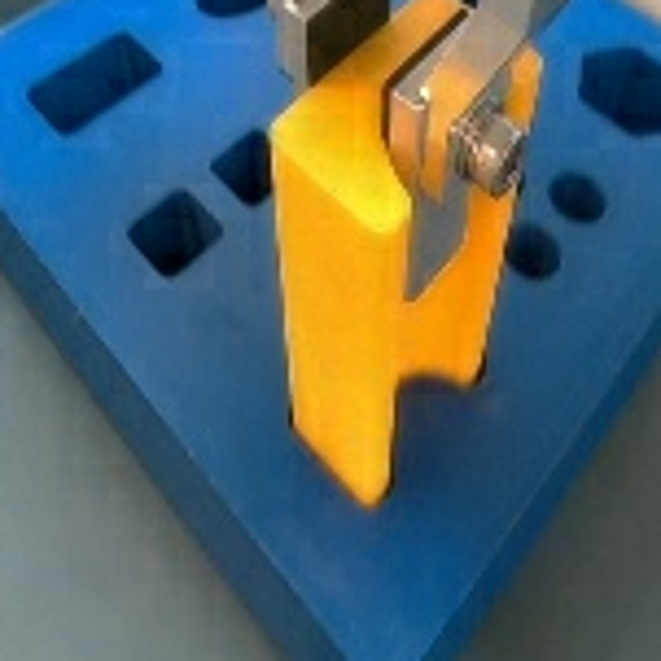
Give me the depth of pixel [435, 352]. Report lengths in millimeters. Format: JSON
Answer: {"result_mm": 178}
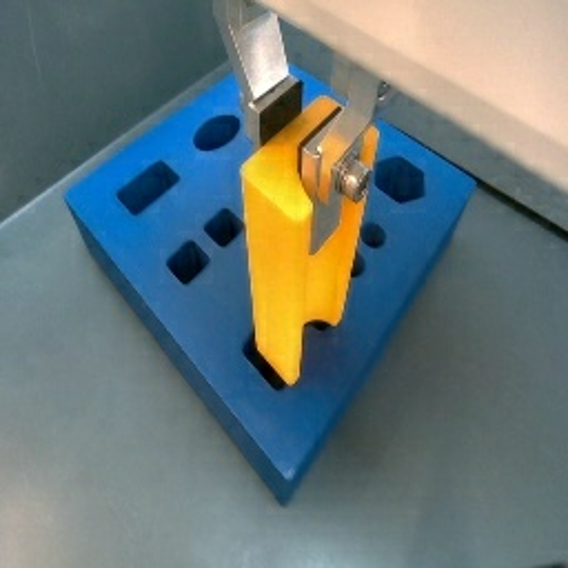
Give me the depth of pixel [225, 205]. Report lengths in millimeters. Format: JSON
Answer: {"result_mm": 256}
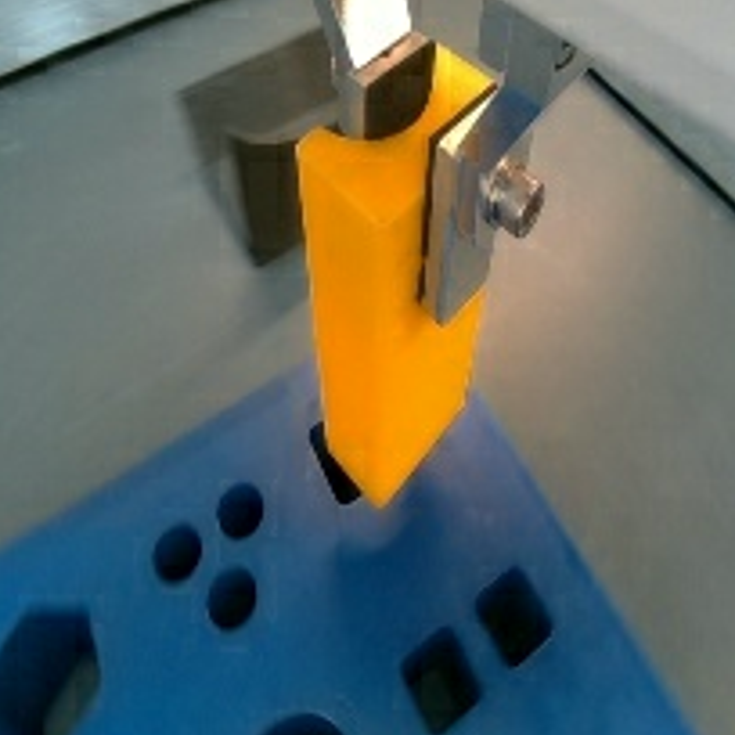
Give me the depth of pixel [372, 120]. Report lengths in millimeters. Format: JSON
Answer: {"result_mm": 123}
